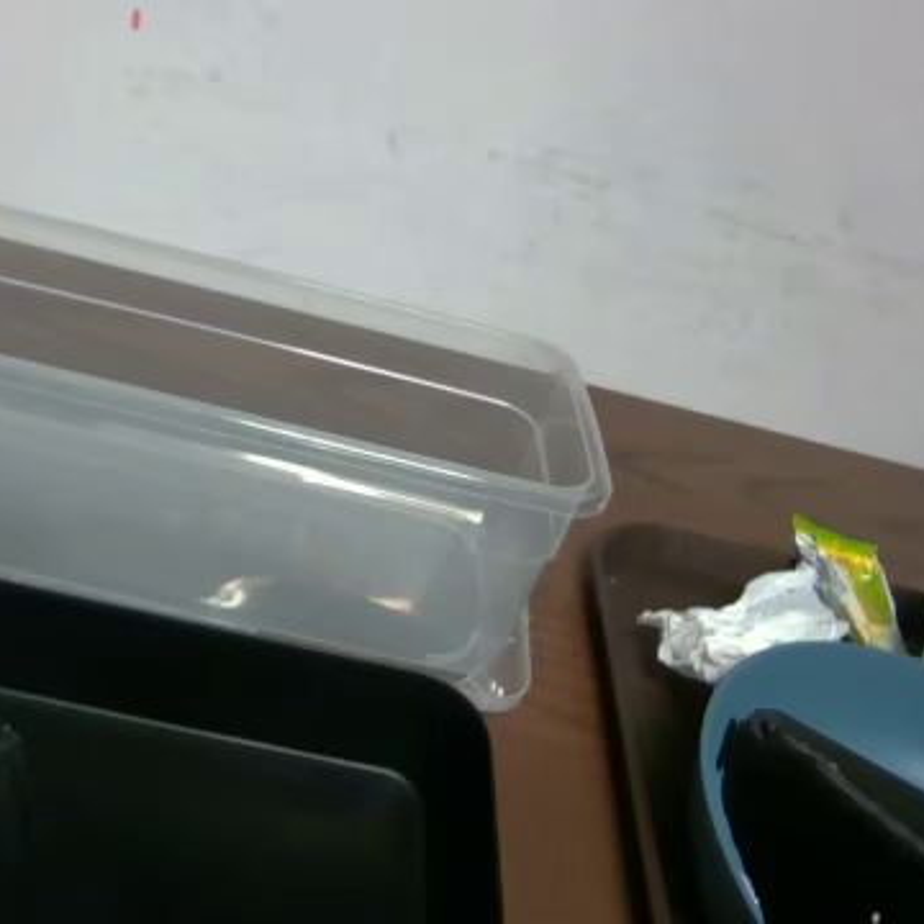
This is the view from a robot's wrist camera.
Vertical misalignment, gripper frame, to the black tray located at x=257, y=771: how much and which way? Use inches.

down: 5.7 inches

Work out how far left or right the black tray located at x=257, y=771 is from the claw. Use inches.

left: 1.5 inches

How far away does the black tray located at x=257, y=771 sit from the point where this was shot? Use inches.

11.0 inches

